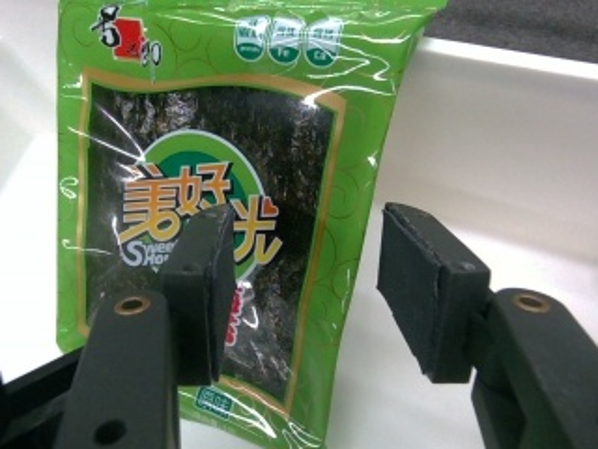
white plastic bin (x, y): column 544, row 141
pixel of the green seaweed snack packet: column 199, row 141
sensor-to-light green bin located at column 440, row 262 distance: not in view
